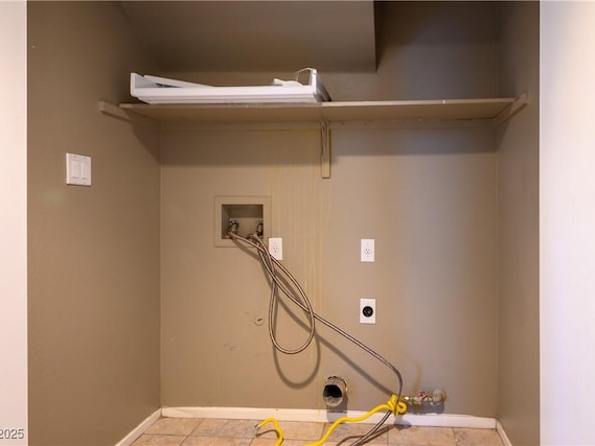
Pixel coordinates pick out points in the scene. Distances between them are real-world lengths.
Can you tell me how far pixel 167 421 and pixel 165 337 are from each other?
44cm

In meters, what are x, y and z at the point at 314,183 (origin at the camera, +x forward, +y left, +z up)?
(2.14, -0.09, 0.21)

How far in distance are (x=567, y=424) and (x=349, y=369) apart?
3.43ft

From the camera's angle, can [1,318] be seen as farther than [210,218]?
No

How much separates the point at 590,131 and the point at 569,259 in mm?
389

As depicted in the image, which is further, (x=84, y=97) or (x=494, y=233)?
(x=494, y=233)

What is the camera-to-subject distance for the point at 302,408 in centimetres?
215

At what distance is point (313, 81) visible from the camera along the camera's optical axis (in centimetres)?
169

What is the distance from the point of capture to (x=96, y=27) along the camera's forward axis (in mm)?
1697

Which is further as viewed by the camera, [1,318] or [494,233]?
[494,233]

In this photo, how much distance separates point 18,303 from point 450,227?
1.87m

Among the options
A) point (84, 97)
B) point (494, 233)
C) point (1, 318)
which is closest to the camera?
point (1, 318)

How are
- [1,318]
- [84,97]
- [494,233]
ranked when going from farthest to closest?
1. [494,233]
2. [84,97]
3. [1,318]

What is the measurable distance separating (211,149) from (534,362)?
5.83 feet

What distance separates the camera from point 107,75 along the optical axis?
5.82ft

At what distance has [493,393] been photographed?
2.05 meters

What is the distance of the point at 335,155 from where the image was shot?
6.99ft

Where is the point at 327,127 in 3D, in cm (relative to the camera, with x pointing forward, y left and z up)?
(210, -16, 49)

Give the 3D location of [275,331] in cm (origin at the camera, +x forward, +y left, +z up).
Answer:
(217, 12, -58)

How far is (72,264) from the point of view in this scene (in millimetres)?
1557

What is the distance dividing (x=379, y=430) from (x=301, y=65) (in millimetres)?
1907

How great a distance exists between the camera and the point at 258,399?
7.16ft

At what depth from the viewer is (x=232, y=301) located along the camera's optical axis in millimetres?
2195
